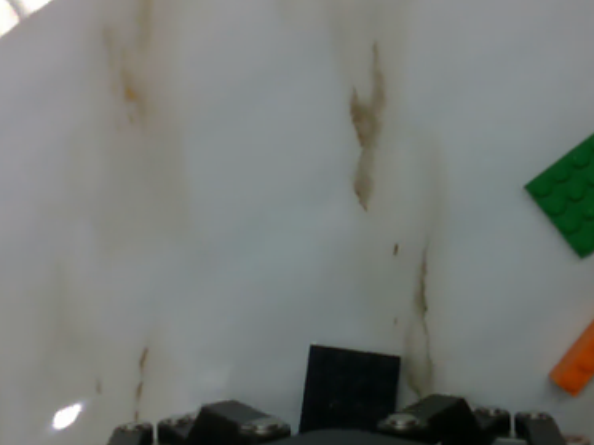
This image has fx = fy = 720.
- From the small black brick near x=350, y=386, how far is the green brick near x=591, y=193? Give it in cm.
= 10.5
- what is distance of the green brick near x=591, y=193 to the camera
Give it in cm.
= 24.0
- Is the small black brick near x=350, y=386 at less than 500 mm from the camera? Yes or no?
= Yes
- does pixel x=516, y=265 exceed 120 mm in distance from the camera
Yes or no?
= Yes
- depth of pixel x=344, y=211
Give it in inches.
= 9.8
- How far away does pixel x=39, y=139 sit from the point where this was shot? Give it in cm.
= 25.5
